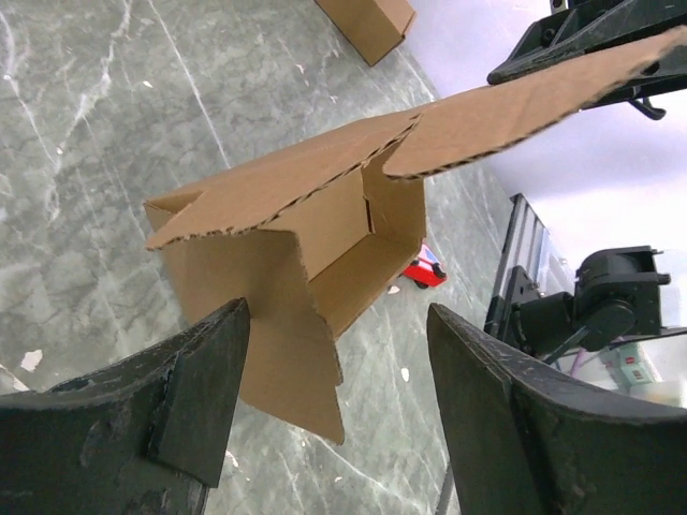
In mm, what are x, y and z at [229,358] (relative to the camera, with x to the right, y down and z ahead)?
(-35, 30, 129)

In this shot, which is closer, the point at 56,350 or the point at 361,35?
the point at 56,350

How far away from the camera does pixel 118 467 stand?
7.0cm

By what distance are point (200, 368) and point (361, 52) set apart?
46.4 centimetres

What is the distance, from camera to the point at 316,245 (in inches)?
11.53

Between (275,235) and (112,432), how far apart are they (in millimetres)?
71

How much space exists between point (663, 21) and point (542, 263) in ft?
1.542

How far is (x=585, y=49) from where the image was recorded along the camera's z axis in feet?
0.713

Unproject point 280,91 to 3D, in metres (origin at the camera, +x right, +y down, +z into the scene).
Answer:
(-0.052, -0.143, 0.355)

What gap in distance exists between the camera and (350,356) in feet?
0.978

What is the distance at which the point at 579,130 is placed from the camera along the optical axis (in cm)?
61.2

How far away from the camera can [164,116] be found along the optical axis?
0.264 m

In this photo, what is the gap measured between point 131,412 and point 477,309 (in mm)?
421

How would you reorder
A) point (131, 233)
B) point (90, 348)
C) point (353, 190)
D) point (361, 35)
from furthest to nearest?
1. point (361, 35)
2. point (353, 190)
3. point (131, 233)
4. point (90, 348)

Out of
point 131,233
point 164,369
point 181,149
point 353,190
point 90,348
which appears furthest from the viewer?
point 353,190

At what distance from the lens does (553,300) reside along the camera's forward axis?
45.3 centimetres

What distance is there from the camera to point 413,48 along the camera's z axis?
0.641m

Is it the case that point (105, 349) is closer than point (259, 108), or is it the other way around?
point (105, 349)

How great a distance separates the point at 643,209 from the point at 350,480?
0.628 metres

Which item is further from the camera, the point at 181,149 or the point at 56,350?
the point at 181,149

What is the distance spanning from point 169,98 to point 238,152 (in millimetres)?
55

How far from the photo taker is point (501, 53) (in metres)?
0.597

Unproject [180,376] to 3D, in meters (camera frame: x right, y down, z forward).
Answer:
(-0.036, 0.026, 0.093)
